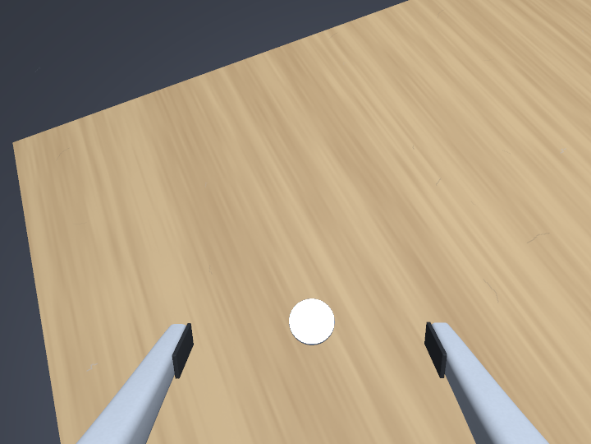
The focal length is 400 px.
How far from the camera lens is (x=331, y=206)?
0.628 feet

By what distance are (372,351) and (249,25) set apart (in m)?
0.211

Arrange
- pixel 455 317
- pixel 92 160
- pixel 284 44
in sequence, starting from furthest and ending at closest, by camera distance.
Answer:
pixel 284 44 → pixel 92 160 → pixel 455 317

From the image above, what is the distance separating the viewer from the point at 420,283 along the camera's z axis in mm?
172

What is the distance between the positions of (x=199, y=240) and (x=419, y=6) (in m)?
0.202

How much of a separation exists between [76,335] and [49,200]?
74 mm

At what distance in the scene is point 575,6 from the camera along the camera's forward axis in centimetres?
24.9

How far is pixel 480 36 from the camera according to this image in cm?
24.1

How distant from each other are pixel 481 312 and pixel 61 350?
17.3cm

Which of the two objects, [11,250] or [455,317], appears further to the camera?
[11,250]

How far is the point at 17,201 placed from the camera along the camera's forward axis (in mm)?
204

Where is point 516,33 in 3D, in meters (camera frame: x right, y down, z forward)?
(0.132, -0.112, 0.240)

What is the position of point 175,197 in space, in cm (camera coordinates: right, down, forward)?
(-5.9, -1.2, 19.8)

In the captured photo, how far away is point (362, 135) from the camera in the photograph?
8.29 inches

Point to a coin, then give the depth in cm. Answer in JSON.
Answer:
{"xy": [311, 321], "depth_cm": 16.4}

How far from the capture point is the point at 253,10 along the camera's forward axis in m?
0.266

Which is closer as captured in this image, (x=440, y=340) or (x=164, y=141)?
(x=440, y=340)

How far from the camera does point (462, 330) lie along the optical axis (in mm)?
162
